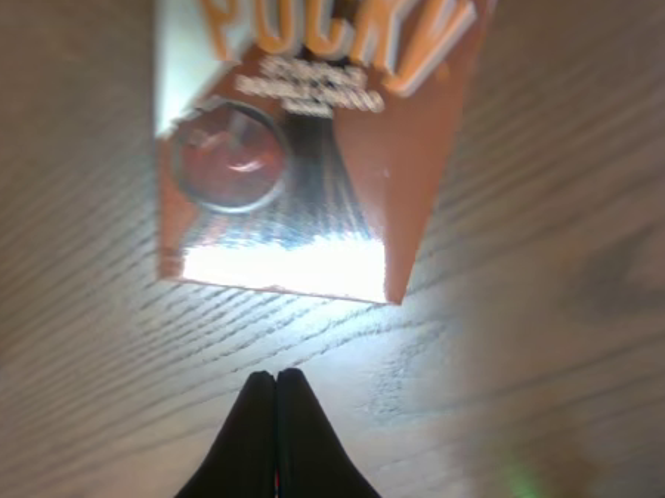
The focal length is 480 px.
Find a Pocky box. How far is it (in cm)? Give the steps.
Location: (318, 55)
Edge pixels: (158, 134), (452, 134)
Apparent size = 452 - 158 = 294 px
True size: about 7.5 cm
Depth = focal length * true size / apparent size = 480 * 7.5 / 294 = 12.2 cm
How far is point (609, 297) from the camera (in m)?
0.176
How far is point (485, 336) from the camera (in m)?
0.185
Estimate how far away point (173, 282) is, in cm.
17.4
